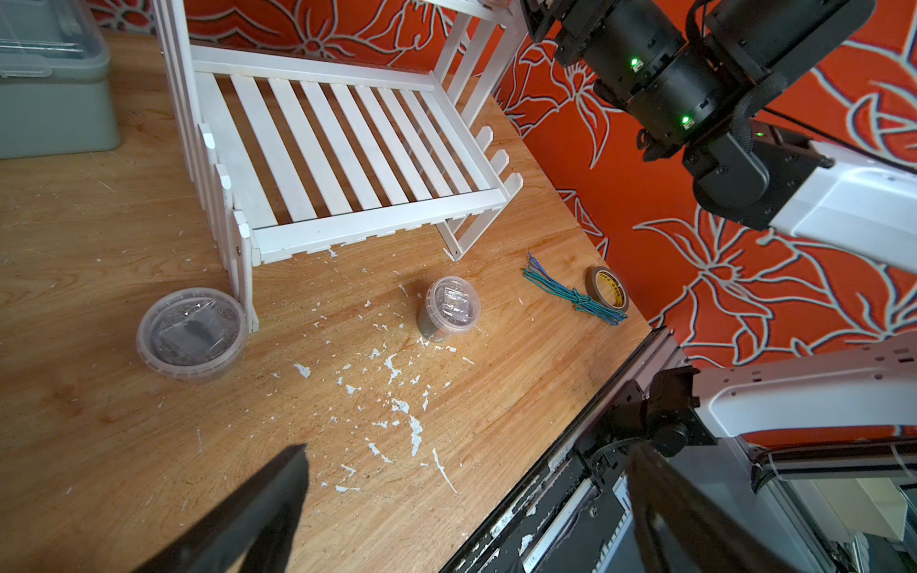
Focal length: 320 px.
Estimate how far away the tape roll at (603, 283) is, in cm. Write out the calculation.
Physical span ~ 10.5 cm
Edges: (588, 271), (627, 309)
Span in the image = sqrt((627 - 588)**2 + (309 - 271)**2) = 54 px
Distance = focal length * physical span / span in the image = 320 * 10.5 / 54 = 62.2 cm
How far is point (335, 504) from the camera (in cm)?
30.0
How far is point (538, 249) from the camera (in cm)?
62.1
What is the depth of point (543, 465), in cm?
42.2
